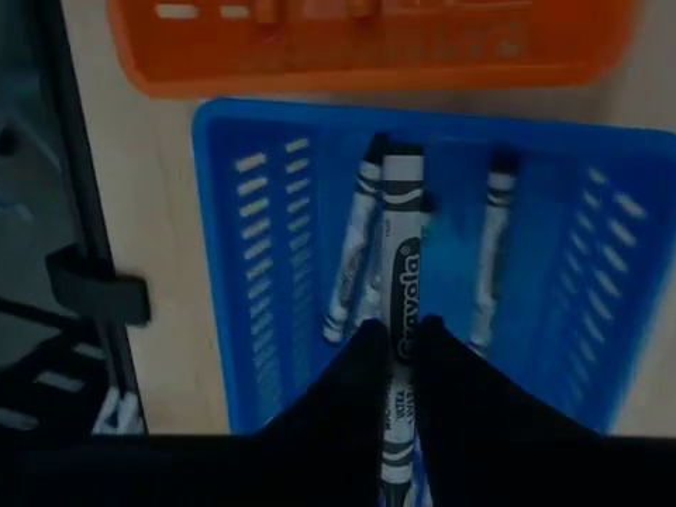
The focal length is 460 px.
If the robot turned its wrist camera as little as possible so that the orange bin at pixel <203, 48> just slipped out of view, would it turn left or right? Right
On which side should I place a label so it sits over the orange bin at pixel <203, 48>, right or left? Left
